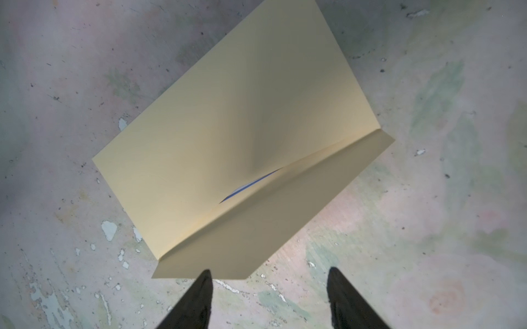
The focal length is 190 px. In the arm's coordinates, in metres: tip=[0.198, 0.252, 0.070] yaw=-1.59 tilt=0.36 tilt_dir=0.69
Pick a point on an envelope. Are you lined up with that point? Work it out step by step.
Envelope: at (228, 128)
Spot straight below the gripper: (283, 223)
Error right in the image ≈ -0.042 m
Error up in the image ≈ 0.071 m
Image right, in the arm's axes = (cos(yaw), sin(yaw)) = (cos(-1.59), sin(-1.59)) = (-0.019, -1.000)
Image up, in the arm's axes = (-sin(yaw), cos(yaw)) = (1.000, -0.019)
Move = error right × image right + error up × image up = -0.042 × (-0.019, -1.000) + 0.071 × (1.000, -0.019) = (0.072, 0.041) m
Goal = tip + move = (0.198, 0.252) + (0.072, 0.041) = (0.270, 0.293) m
Distance to move = √(0.072² + 0.041²) = 0.083 m
Lined up (within 0.02 m)? 0.083 ≥ 0.02, so no
